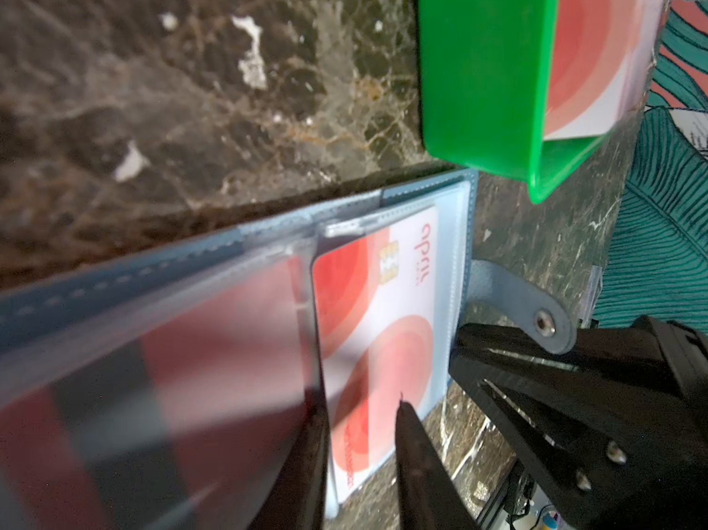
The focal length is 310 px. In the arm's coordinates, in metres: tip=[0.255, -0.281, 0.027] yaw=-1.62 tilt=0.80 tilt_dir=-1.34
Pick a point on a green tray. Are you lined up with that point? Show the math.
Green tray: pixel (487, 12)
Going straight down, the gripper lands at: (346, 409)
Error right in the image ≈ 0.027 m
Error up in the image ≈ 0.103 m
Image right, in the arm's axes = (cos(yaw), sin(yaw)) = (cos(-1.62), sin(-1.62)) = (-0.049, -0.999)
Image up, in the arm's axes = (-sin(yaw), cos(yaw)) = (0.999, -0.049)
Move = error right * image right + error up * image up = 0.027 * (-0.049, -0.999) + 0.103 * (0.999, -0.049) = (0.102, -0.032) m
New position = tip + move = (0.255, -0.281) + (0.102, -0.032) = (0.357, -0.313) m
Length of the move = sqrt(0.102^2 + (-0.032)^2) = 0.107 m
Lined up (within 0.02 m)? 0.107 >= 0.02, so no
